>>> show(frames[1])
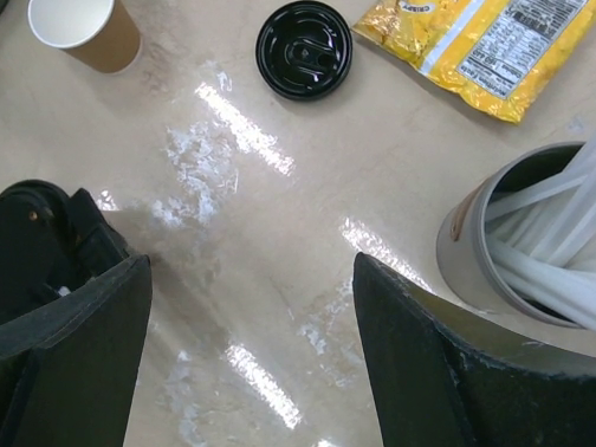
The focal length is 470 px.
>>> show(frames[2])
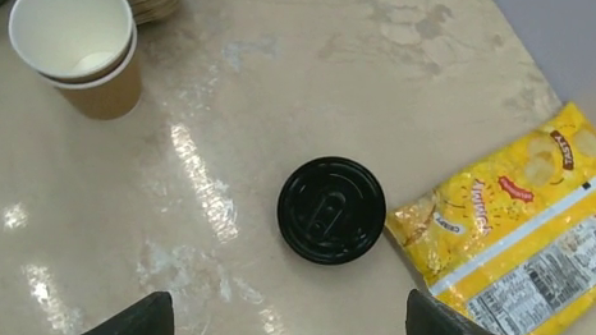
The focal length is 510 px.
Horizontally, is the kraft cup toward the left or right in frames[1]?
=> left
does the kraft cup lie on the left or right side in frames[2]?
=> left
